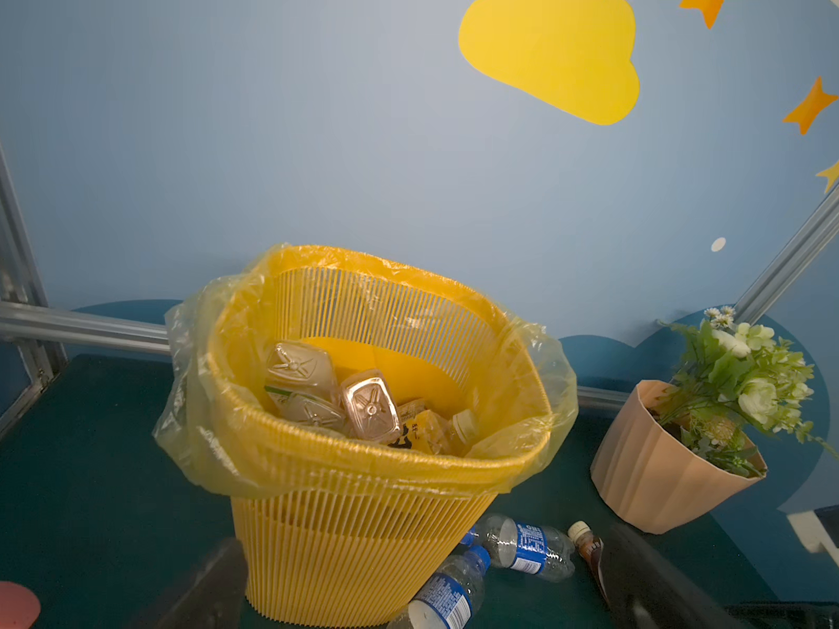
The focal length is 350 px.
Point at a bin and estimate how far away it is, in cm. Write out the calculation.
Position in the image: (353, 514)
Edges: (215, 282), (464, 533)
Span in pixels = √((464 - 215)² + (533 - 282)²) = 354 px
Physical span ≈ 24.3 cm
Depth = focal length · physical span / span in pixels = 350 · 24.3 / 354 = 24.0 cm
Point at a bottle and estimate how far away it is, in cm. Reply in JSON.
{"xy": [527, 549], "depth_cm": 44.9}
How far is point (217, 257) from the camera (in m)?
0.472
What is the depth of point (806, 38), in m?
0.432
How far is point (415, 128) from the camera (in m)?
0.419
